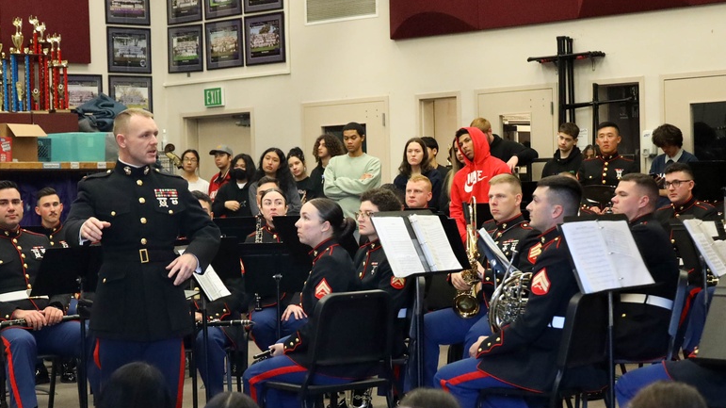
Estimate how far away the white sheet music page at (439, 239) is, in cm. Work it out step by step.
Endpoints: (428, 214), (451, 272)
Physical span ≈ 29.1 cm
Span in the image = √((451 - 428)² + (272 - 214)²) = 62 px
Focal length ≈ 1130 px
Depth = focal length × physical span / span in the image = 1130 × 29.1 / 62 = 530.4 cm
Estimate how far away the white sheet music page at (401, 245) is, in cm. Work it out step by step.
Endpoints: (386, 213), (411, 275)
Physical span ≈ 30.4 cm
Span in the image = √((411 - 386)² + (275 - 213)²) = 67 px
Depth = focal length × physical span / span in the image = 1130 × 30.4 / 67 = 512.7 cm
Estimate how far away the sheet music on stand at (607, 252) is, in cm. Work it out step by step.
Endpoints: (597, 219), (618, 289)
Physical span ≈ 27.8 cm
Span in the image = √((618 - 597)² + (289 - 219)²) = 73 px
Depth = focal length × physical span / span in the image = 1130 × 27.8 / 73 = 430.3 cm
